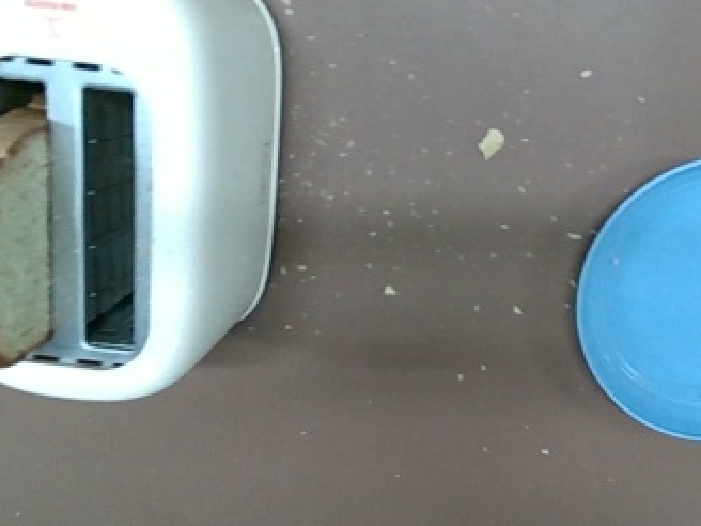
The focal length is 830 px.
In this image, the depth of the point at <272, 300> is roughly 58.7 centimetres.
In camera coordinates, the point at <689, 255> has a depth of 53.3 centimetres.
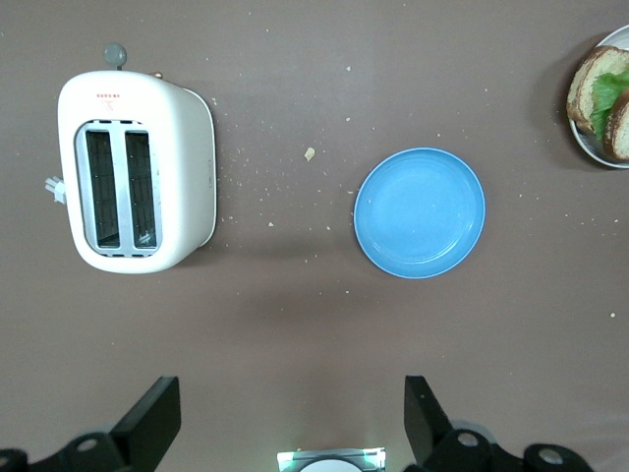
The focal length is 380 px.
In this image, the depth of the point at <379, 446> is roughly 68.7 centimetres.
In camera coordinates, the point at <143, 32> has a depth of 52.4 centimetres.
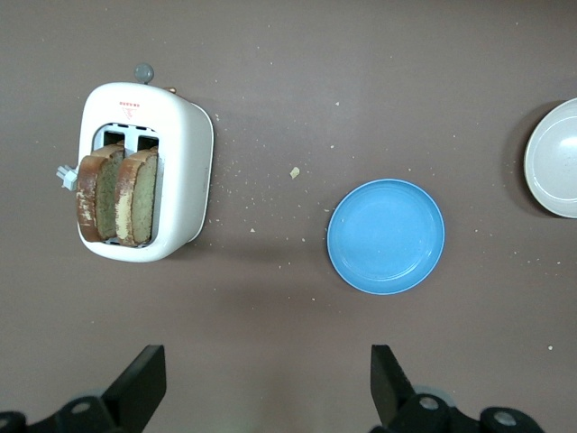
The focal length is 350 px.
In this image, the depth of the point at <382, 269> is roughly 61.2 centimetres.
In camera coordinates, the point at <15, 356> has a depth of 63.5 centimetres.
